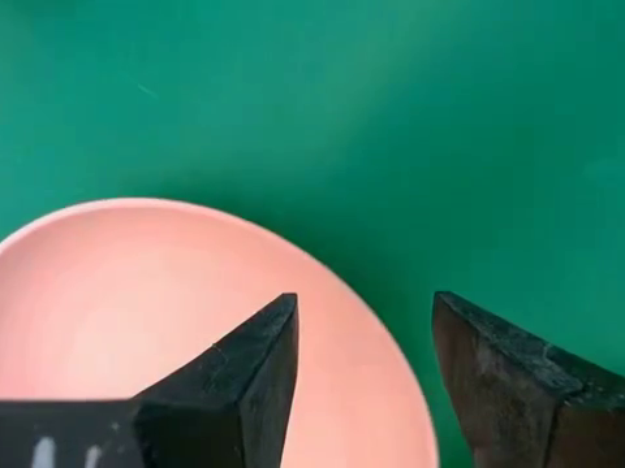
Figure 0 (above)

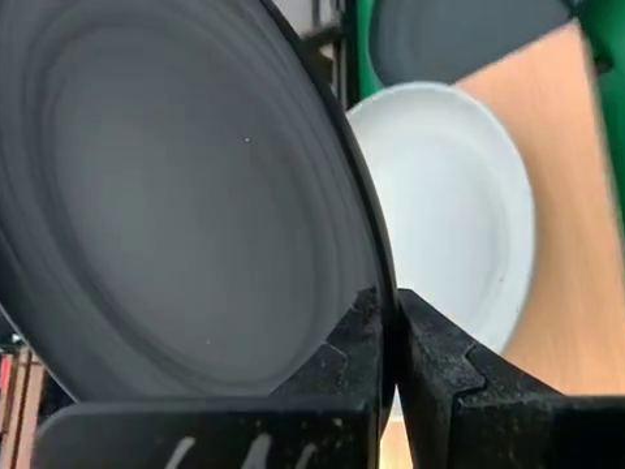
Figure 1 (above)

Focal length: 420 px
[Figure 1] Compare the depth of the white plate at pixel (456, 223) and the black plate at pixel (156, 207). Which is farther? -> the white plate
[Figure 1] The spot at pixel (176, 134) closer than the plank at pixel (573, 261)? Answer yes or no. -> yes
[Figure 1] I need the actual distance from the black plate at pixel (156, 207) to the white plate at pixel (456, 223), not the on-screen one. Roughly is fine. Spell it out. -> fifteen centimetres
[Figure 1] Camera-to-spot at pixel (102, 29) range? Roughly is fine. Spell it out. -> thirteen centimetres
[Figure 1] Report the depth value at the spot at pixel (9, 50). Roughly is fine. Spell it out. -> sixteen centimetres
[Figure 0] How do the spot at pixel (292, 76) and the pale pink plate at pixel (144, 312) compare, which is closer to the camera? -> the spot at pixel (292, 76)
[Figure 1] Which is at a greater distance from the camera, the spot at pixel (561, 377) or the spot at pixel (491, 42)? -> the spot at pixel (491, 42)
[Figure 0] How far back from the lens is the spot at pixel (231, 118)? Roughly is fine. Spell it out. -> sixteen centimetres
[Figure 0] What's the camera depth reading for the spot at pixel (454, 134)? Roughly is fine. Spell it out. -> fifteen centimetres
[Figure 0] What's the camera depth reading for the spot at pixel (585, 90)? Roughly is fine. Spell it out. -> thirteen centimetres
